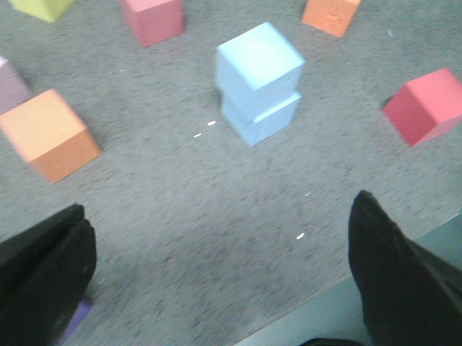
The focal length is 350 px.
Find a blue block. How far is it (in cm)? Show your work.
Position in the image: (258, 65)
Opposite edges: (227, 97), (287, 41)
Size in the image = √((287 - 227)² + (97 - 41)²) = 82 px
Real size ≈ 8.2 cm
Depth = focal length · real size / size in the image = 350 · 8.2 / 82 = 35.0 cm
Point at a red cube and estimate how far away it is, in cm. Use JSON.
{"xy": [154, 21], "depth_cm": 44.2}
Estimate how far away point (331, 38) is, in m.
0.509
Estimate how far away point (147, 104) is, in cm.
43.3
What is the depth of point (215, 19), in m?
0.506
